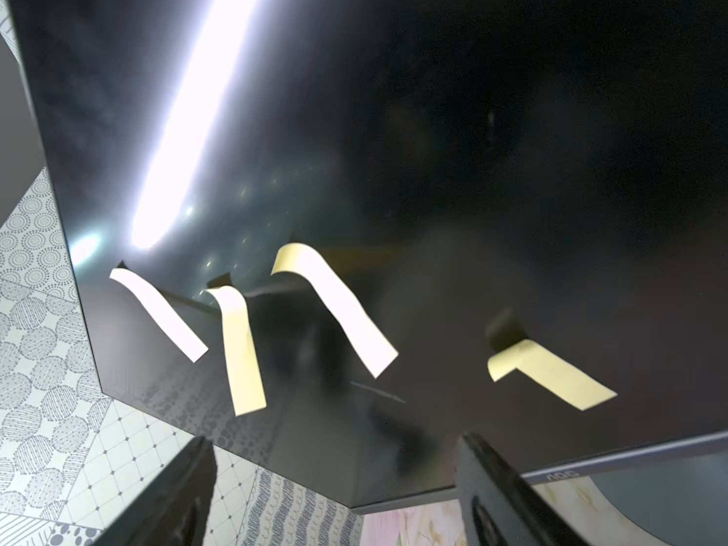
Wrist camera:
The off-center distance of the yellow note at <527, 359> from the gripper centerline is 9.5 centimeters right.
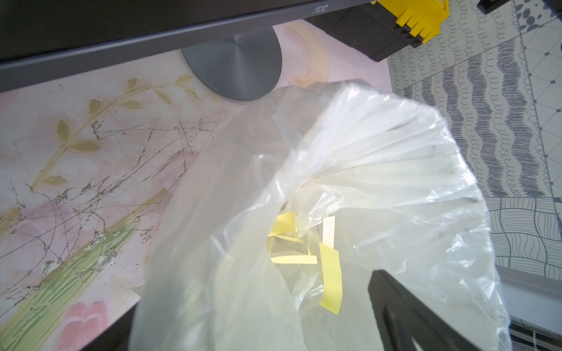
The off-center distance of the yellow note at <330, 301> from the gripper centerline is 5.8 centimeters right.
